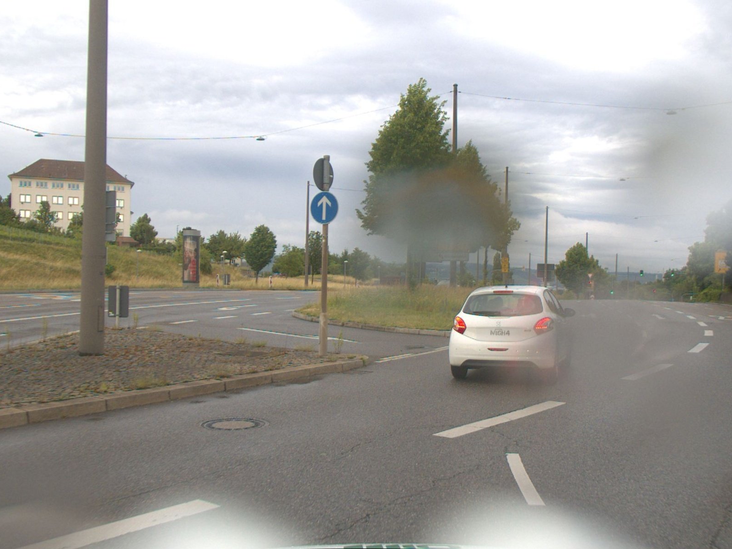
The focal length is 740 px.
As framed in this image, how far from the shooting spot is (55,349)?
13539mm

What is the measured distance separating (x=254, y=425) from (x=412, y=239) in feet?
96.8

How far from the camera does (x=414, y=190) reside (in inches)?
1338

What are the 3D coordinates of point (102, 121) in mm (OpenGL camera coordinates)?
(-4461, 2475, -12500)

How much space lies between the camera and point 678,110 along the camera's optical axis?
125 ft

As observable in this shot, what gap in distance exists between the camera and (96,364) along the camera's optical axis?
11.5 m

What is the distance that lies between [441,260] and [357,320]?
1745 cm

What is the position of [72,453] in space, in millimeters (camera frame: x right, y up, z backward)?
(-2644, -1537, -6664)

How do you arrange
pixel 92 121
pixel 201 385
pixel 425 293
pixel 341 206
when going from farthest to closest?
pixel 425 293, pixel 341 206, pixel 92 121, pixel 201 385

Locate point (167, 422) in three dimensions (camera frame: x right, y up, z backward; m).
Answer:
(-2.22, -1.57, -8.25)

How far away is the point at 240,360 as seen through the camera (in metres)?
12.6

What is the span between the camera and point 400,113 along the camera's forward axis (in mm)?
34924

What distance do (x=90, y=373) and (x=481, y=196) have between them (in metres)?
40.2

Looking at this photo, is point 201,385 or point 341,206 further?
point 341,206

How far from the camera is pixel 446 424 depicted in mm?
8001

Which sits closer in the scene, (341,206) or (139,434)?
(139,434)

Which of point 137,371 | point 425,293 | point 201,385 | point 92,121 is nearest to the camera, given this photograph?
point 201,385

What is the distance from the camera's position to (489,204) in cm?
4855

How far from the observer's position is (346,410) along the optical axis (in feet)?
29.4

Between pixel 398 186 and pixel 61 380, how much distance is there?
980 inches

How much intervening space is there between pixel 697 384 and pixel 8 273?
2716 inches

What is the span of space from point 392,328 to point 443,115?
16093 mm

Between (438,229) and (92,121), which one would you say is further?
(438,229)
